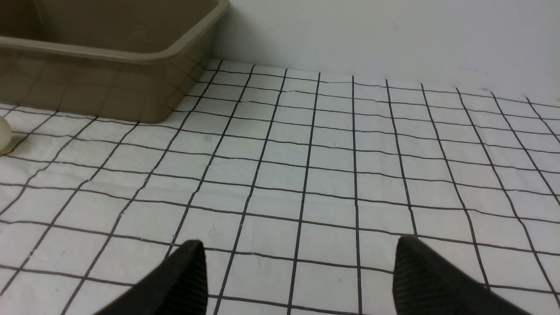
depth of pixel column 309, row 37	553 mm
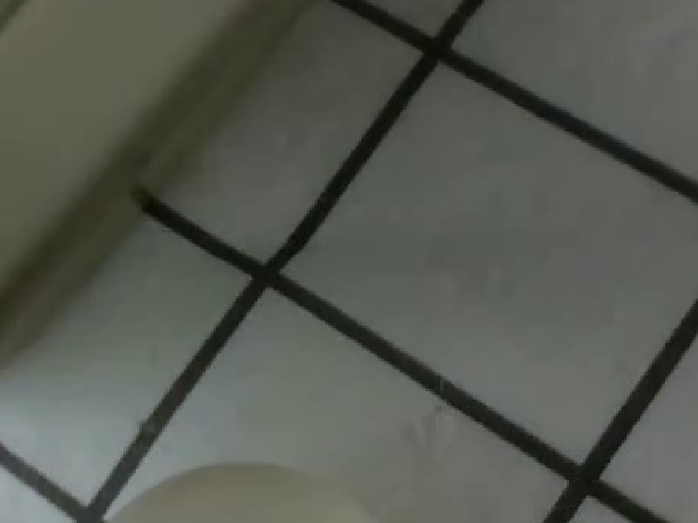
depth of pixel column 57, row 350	187 mm
